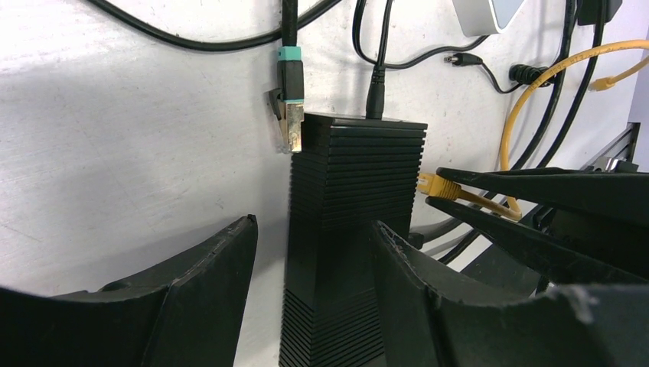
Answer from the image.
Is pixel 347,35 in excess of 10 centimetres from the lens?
yes
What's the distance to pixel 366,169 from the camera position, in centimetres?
15.2 centimetres
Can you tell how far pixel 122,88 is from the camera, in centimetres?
11.0 centimetres
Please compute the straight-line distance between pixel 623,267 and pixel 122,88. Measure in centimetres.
21.7 centimetres
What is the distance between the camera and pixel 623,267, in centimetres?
14.7 centimetres
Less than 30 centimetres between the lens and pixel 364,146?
yes
